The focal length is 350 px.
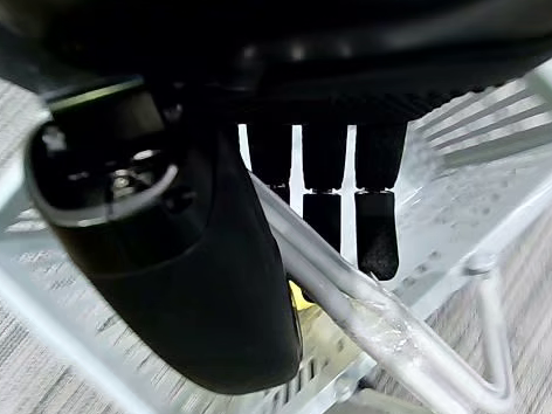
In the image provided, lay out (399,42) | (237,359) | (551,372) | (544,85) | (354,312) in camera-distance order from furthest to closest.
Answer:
(551,372)
(544,85)
(354,312)
(237,359)
(399,42)

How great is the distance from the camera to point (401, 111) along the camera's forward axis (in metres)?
0.08

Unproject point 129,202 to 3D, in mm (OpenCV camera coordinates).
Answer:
(-22, 0, 56)

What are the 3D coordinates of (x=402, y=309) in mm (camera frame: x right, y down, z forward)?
(40, 33, 108)

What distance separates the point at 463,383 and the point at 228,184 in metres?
0.11

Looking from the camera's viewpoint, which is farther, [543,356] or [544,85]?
[543,356]

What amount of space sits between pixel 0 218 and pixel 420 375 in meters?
0.25

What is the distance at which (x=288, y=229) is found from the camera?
0.342 feet

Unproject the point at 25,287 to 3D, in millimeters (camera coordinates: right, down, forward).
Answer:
(-170, 55, 250)

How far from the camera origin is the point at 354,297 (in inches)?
4.15

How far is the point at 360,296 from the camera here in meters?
0.11

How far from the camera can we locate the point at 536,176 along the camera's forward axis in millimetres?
234

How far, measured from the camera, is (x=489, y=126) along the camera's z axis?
29.2 centimetres

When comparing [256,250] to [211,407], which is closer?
[256,250]

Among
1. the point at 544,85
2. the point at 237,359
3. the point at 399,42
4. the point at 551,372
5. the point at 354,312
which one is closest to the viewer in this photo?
the point at 399,42

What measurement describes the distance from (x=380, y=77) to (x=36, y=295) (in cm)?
27.9

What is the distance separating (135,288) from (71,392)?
707mm

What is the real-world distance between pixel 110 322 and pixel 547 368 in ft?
2.06

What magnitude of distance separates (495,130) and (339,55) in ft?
0.97

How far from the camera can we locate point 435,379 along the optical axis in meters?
0.11

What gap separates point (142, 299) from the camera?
0.208 feet

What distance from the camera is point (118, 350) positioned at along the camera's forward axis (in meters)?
0.27
